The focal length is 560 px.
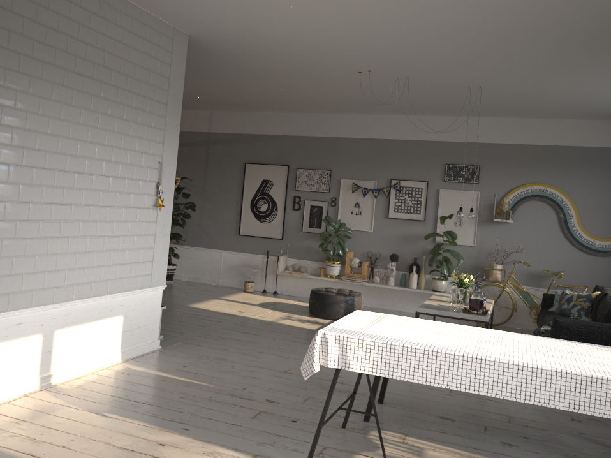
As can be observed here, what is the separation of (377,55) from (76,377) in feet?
12.8

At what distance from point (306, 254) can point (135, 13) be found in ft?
17.4

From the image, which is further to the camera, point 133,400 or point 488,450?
point 133,400

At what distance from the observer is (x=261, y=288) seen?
31.1 ft

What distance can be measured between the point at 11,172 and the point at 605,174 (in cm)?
724

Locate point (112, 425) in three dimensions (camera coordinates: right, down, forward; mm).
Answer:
(-1192, 1208, 3584)

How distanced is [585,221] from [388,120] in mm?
3176

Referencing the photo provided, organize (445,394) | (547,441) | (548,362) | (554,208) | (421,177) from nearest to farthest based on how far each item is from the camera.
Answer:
(548,362), (547,441), (445,394), (554,208), (421,177)

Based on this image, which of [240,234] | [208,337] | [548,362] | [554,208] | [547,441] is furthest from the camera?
[240,234]

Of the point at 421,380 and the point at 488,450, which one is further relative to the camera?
the point at 488,450

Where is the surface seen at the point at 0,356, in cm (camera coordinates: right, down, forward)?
(-200, 83, 378)

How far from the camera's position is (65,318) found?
4.28 meters

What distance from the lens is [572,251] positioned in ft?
25.7

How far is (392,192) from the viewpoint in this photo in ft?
28.5

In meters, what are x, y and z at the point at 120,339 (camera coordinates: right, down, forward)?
(-1.58, 0.94, 4.92)

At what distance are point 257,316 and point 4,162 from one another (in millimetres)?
4265

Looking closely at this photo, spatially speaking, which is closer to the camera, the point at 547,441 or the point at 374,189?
the point at 547,441

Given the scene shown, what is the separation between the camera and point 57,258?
411 centimetres

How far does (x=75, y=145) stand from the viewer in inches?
163

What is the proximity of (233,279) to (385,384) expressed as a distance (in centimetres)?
566

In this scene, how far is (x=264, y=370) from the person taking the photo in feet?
16.4

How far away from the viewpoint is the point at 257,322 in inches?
275

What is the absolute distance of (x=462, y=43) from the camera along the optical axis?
485 cm
